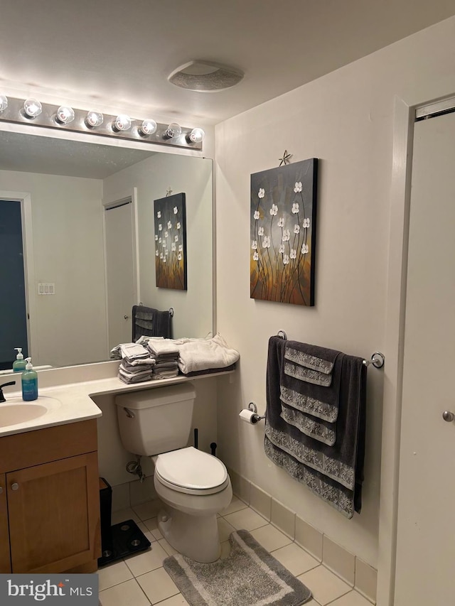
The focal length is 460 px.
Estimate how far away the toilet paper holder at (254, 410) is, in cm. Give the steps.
Edges: (250, 402), (256, 422)
Actual span: about 12.3 cm
Span in pixels = sqrt((256 - 250)^2 + (422 - 402)^2) = 21 px
Distance from the camera = focal length * actual span / span in pixels = 460 * 12.3 / 21 = 269.4 cm
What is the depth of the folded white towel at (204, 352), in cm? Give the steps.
Edges: (178, 361), (239, 354)
Actual span: about 35.7 cm
Span in pixels = sqrt((239 - 178)^2 + (361 - 354)^2) = 61 px
Distance from the camera = focal length * actual span / span in pixels = 460 * 35.7 / 61 = 269.2 cm
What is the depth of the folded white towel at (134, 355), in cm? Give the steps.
Edges: (120, 353), (149, 353)
Actual span: about 15.8 cm
Span in pixels = 149 - 120 = 29 px
Distance from the camera = focal length * actual span / span in pixels = 460 * 15.8 / 29 = 250.6 cm
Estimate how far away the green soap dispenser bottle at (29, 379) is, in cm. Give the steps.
Edges: (29, 357), (29, 401)
Actual span: about 21.1 cm
Span in pixels = 401 - 357 = 44 px
Distance from the camera = focal length * actual span / span in pixels = 460 * 21.1 / 44 = 220.6 cm
